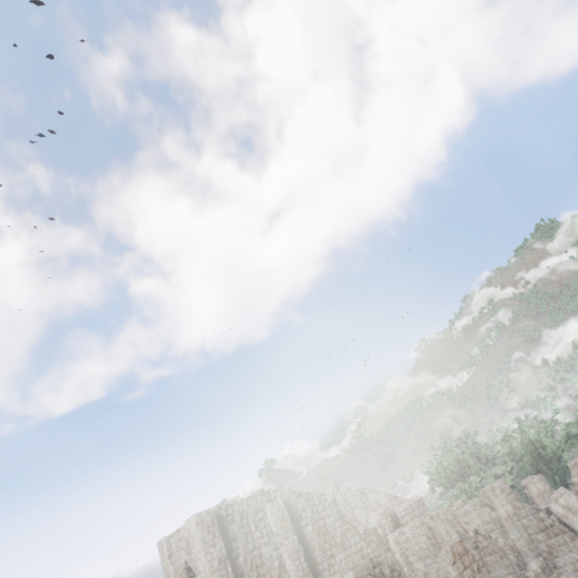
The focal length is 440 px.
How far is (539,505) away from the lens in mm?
28725

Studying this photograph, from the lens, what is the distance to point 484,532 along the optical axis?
2713cm

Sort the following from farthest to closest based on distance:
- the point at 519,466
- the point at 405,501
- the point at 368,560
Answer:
the point at 405,501 → the point at 519,466 → the point at 368,560

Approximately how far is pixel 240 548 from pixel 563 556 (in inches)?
729

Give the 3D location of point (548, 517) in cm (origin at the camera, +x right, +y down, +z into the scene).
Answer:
(1504, 1333, 2448)

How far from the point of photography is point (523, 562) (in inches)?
988

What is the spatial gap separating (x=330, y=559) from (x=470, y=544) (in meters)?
9.22

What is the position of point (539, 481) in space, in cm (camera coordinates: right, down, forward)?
(1736, 1341, 2932)

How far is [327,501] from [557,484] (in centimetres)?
1741

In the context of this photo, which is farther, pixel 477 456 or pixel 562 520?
pixel 477 456

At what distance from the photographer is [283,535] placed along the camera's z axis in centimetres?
2767

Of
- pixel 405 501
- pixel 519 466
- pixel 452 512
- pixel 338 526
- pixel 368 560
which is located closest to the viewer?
pixel 368 560

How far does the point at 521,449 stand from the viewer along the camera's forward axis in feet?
105

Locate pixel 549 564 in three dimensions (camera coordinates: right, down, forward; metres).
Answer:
(15.05, 15.98, 24.25)

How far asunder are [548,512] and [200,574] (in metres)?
20.3

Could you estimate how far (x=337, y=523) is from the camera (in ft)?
101

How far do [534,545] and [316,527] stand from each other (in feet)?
44.2

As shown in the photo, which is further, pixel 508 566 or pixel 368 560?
pixel 508 566

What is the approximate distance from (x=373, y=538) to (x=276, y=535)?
27.8ft

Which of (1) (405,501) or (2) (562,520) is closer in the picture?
(2) (562,520)

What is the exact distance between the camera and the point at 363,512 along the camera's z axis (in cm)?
4035

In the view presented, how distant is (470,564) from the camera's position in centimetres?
1417

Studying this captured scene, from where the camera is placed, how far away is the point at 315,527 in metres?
29.7
